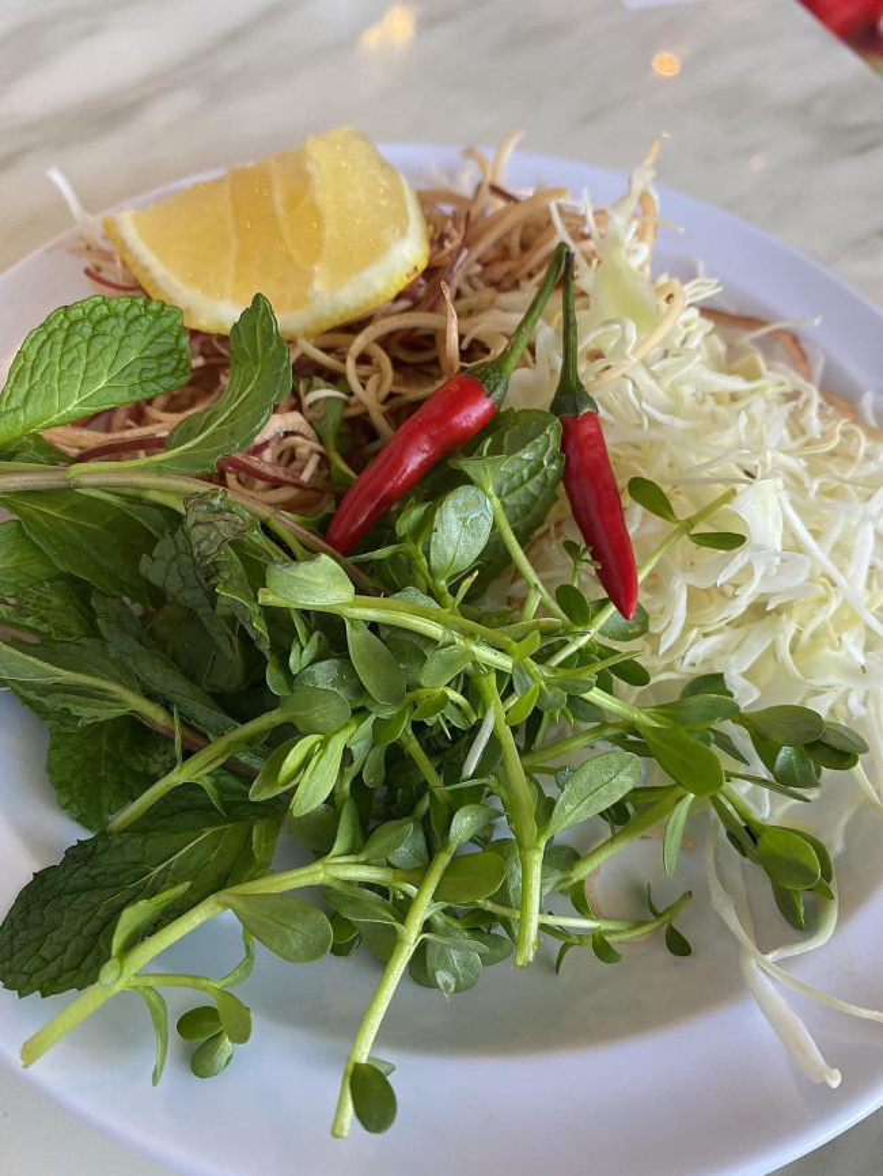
- which is deeper the lemon wedge or the leafy green stem seen at (188, 926)
- The lemon wedge is the farther one.
- What's the camera depth reading for the red chili pepper seen at (592, 474), in centimetres?
- 20.7 cm from the camera.
- For my depth test, please say which of the surface at (569, 458) and the surface at (207, 822) is the farther object.
- The surface at (569, 458) lies farther out.
- How far does the camera sit from the surface at (356, 405), in centimetres?
- Around 23.7 cm.
